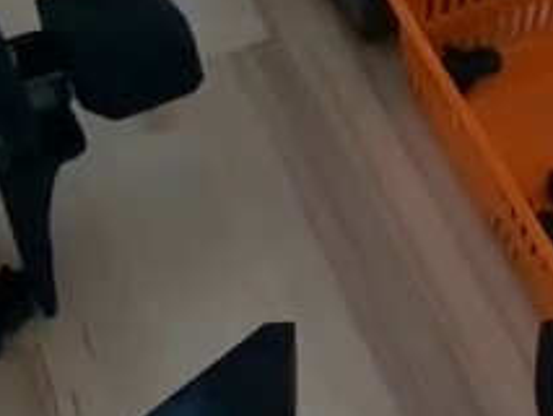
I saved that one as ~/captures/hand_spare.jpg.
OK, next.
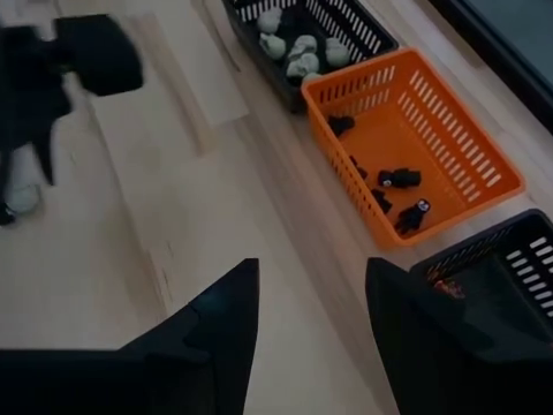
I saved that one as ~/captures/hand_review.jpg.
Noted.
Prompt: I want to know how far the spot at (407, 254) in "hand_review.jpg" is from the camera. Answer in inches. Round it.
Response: 12

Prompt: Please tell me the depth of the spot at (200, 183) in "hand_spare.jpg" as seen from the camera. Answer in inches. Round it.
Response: 13

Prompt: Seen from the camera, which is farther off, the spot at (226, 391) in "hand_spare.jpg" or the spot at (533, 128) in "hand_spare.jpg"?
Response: spot at (533, 128) in "hand_spare.jpg"

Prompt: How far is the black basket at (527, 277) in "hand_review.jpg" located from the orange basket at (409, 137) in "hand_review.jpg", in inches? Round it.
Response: 6

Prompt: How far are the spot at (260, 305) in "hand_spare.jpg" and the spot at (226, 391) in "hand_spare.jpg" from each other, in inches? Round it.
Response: 9

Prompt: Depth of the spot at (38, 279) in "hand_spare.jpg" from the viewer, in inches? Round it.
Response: 11

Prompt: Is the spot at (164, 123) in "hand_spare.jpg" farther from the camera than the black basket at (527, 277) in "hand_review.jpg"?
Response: yep

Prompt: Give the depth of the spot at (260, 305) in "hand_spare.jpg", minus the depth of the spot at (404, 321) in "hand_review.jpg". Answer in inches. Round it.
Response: 9

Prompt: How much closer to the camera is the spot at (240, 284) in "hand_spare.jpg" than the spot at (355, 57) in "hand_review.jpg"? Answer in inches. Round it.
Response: 2

